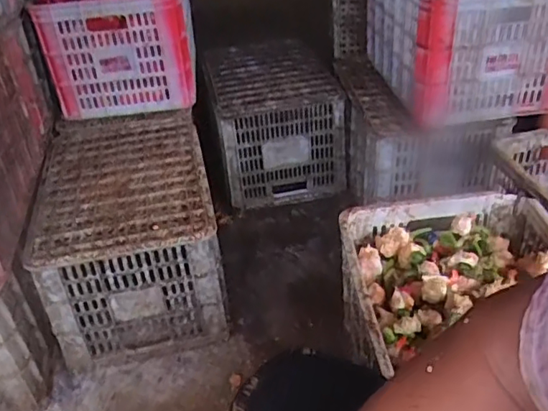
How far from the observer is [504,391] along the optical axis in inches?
12.97

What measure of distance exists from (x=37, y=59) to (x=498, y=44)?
3.448 feet

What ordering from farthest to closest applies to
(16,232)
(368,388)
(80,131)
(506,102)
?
(80,131), (506,102), (16,232), (368,388)

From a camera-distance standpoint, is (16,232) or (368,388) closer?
(368,388)

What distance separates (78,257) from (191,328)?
279mm

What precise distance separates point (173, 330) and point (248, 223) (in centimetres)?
43.9

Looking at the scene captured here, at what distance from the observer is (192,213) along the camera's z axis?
1083mm

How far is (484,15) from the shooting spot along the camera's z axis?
3.569ft

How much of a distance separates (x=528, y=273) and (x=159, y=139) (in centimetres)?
85.0

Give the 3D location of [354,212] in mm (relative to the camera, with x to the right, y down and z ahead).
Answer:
(147, 13, 1036)

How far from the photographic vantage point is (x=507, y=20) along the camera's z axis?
1.097m

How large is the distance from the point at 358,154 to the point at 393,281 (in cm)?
63.3

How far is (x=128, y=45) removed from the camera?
4.444 feet

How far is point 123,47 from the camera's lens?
135.7 cm

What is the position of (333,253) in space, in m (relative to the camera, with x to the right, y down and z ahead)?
(0.148, 0.119, 1.405)

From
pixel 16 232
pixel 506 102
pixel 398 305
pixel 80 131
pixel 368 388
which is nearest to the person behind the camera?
pixel 368 388

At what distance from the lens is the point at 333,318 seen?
133.9cm

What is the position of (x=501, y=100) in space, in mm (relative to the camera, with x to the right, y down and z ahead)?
(495, -229, 1231)

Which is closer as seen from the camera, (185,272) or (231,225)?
(185,272)

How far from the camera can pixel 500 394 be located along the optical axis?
1.079ft

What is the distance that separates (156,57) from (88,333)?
0.676 metres

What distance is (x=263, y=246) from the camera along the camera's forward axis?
142.2cm
